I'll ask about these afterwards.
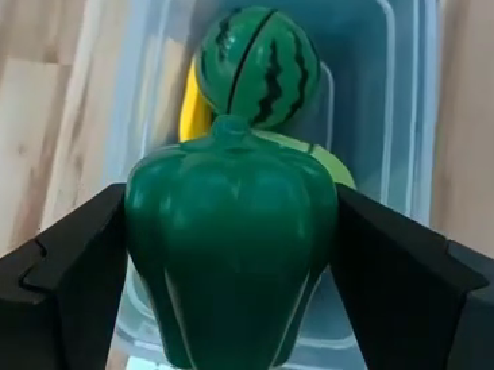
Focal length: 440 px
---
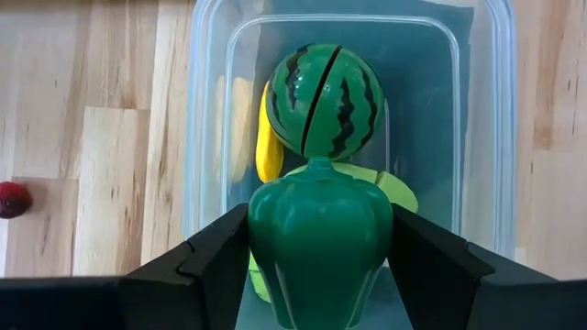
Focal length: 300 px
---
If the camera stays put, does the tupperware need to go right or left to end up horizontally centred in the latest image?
left
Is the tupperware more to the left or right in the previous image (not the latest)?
right
